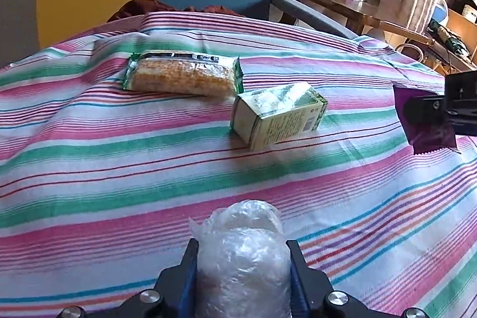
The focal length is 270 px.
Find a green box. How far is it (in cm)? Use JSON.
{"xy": [279, 120], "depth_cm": 17.7}
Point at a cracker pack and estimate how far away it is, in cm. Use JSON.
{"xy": [184, 75], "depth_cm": 21.1}
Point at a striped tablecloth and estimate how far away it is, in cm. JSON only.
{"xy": [49, 185], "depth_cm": 13.6}
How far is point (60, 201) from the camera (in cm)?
13.2
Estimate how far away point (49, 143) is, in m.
0.16
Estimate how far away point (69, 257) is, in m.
0.11
